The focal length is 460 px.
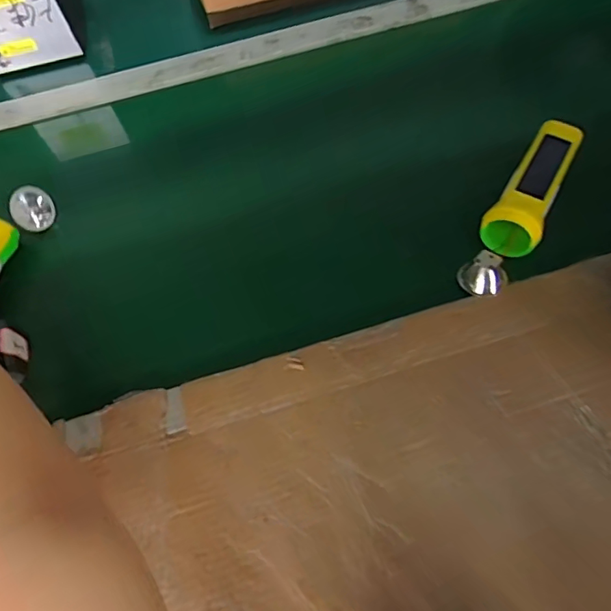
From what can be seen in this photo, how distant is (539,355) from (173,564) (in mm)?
345

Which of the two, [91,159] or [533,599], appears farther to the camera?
[91,159]

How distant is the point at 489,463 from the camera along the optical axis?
0.370 metres

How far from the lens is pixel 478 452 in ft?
1.232

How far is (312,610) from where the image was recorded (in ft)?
1.111

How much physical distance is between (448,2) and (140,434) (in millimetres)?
654

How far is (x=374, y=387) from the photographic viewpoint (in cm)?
40.8

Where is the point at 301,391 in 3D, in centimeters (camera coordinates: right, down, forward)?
(-0.3, 7.5, 40.4)

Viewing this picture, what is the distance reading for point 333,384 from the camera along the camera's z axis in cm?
41.0

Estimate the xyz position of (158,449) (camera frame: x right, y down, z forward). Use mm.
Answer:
(-125, 122, 394)

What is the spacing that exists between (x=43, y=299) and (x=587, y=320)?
0.528 metres

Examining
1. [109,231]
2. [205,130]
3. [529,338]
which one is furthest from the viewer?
[109,231]

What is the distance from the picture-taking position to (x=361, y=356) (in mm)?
418

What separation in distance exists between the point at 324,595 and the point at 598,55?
0.752m

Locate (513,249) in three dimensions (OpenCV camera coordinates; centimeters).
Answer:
(19.7, -5.3, 43.8)

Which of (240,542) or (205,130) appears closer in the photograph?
(240,542)

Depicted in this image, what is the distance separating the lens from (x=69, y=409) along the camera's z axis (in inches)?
18.75

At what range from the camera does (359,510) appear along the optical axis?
0.365m

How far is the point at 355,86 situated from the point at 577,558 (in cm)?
61.8

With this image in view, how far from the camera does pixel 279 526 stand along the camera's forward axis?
0.363m

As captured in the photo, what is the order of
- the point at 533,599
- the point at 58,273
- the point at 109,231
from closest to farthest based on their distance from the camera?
the point at 533,599
the point at 58,273
the point at 109,231

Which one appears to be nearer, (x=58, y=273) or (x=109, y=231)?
(x=58, y=273)

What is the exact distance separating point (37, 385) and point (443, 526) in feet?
1.310
